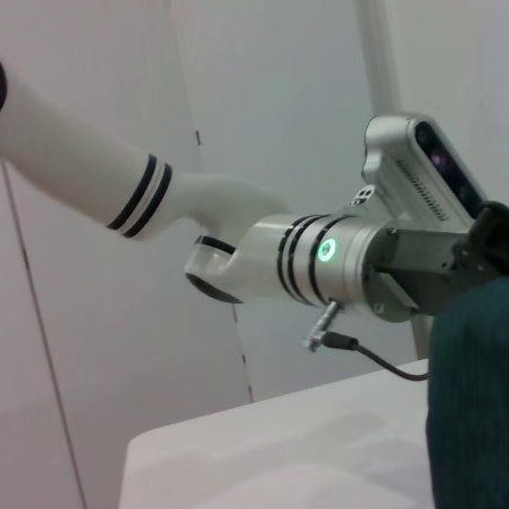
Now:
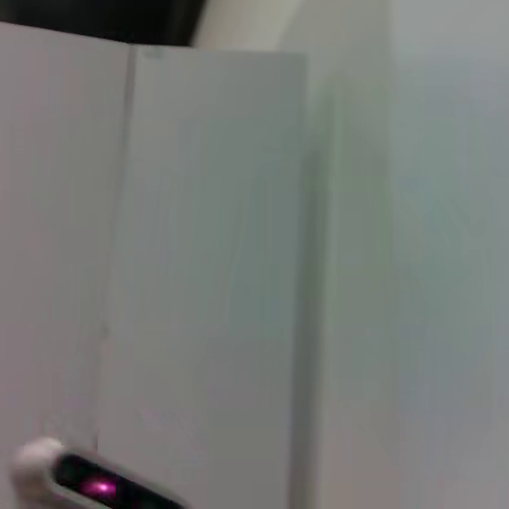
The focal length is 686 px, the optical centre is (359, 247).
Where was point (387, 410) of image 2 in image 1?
[481, 113]
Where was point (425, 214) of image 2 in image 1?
out of view
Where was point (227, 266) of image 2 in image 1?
[288, 24]
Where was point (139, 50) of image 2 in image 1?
out of view
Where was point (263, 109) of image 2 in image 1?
out of view
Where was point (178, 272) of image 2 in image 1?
[243, 39]
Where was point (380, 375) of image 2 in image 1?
[467, 83]
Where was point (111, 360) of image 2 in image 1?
[206, 136]
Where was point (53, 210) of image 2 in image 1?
[109, 1]
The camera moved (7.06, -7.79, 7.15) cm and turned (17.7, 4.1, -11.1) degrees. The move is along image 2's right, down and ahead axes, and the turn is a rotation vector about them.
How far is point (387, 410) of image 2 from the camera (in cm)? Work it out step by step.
In image 1: (481, 113)
Lens distortion: small
Corrected for the turn = (481, 113) rotated by (-17.7, -4.1, 11.1) degrees = (433, 347)
Shift in y = 347 - 410 = -63 px
Pixels from centre = 347 - 247 = 100 px
Depth = (focal length * move down - pixels from centre * move ahead) / shift = (686 * (-7.79) - 100 * 7.15) / (-63) = (-5343.94 - 715) / (-63) = -6058.94 / (-63) = 96.2 cm
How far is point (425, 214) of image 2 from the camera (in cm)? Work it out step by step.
In image 1: out of view, so can't triangulate
Depth by eye: about 88.0 cm
